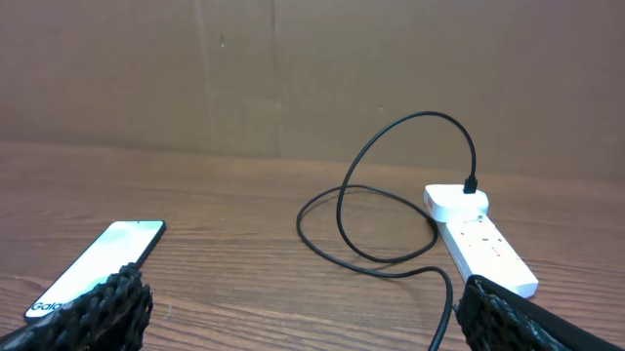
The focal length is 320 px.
Q1. Tool tip moves 40 cm along its heading. Still short of the phone afterwards? (yes/no)
A1. No

Q2. Which side would I find the phone on relative to my fingers, left or right?
A2. Left

